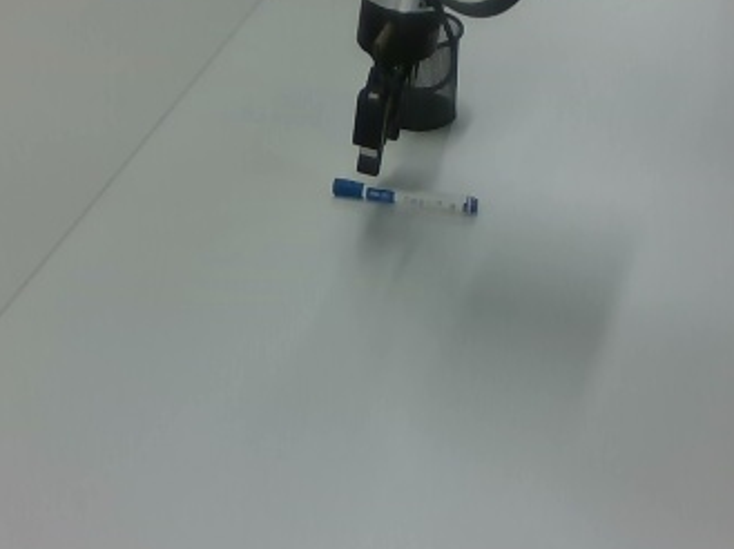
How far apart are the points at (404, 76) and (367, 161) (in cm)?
8.7
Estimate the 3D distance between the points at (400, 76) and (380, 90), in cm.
3.9
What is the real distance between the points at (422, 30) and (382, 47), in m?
0.04
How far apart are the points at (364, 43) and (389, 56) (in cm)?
2.7
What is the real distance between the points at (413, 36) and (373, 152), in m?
0.12
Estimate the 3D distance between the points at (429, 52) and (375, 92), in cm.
6.2
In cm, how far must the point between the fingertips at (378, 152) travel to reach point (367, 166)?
4.6
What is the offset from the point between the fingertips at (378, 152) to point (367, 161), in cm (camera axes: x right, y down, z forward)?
-1.5, 1.3, -4.6
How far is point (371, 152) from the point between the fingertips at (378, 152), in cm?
5.3
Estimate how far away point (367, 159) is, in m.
1.27
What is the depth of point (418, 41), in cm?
120.3
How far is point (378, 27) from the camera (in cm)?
120.0
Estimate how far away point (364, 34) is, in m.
1.22
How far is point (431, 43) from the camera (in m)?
1.21
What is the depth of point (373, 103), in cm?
121.0
